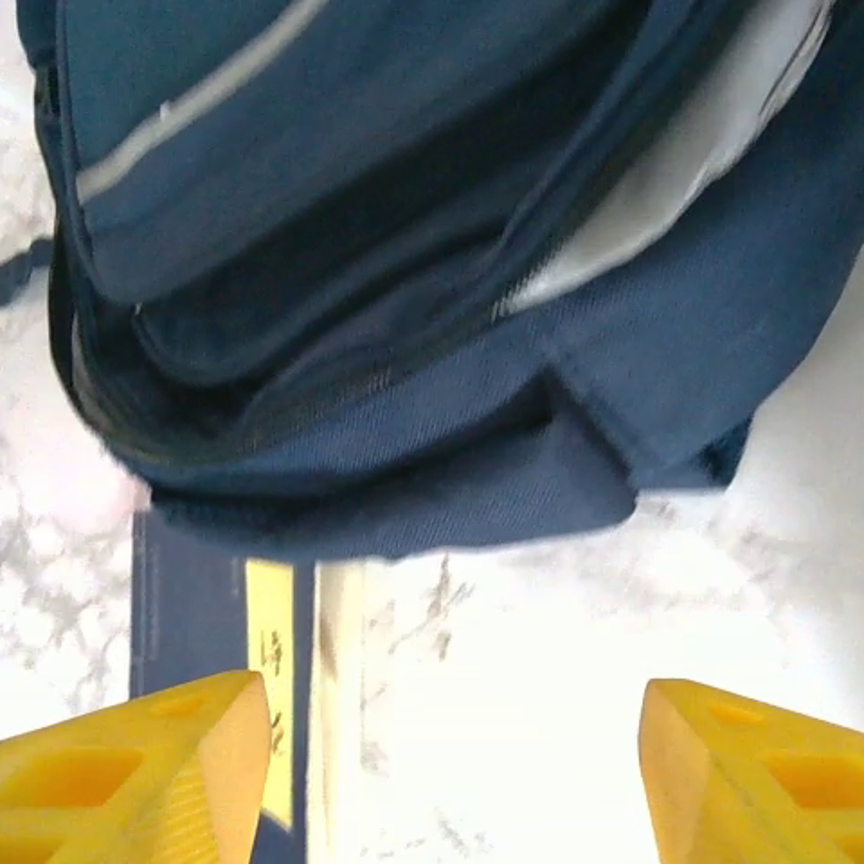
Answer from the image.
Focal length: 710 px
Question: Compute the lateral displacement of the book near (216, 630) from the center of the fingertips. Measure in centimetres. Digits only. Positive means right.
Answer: -9.6

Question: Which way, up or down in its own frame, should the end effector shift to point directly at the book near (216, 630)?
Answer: down

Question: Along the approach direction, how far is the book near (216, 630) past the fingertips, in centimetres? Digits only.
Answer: 15.5

